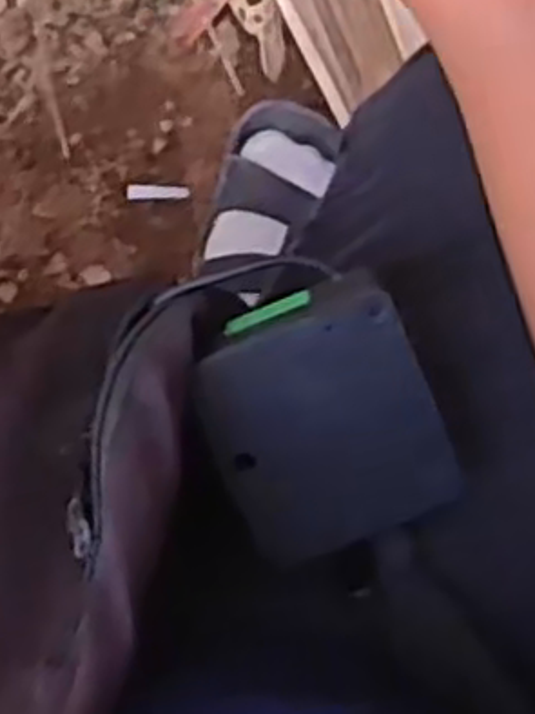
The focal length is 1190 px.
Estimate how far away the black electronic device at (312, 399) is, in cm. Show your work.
Opposite edges: (272, 302), (371, 538)
Actual size ≈ 8.2 cm
Apparent size = √((371 − 272)² + (538 − 302)²) = 256 px
Depth = focal length × actual size ÷ apparent size = 1190 × 8.2 ÷ 256 = 38.1 cm
